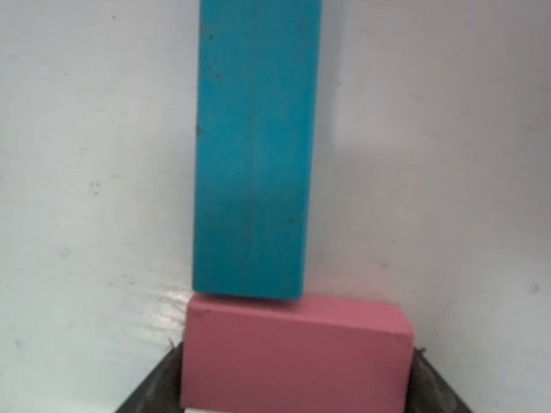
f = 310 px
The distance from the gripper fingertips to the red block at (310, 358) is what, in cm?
2.0 centimetres.
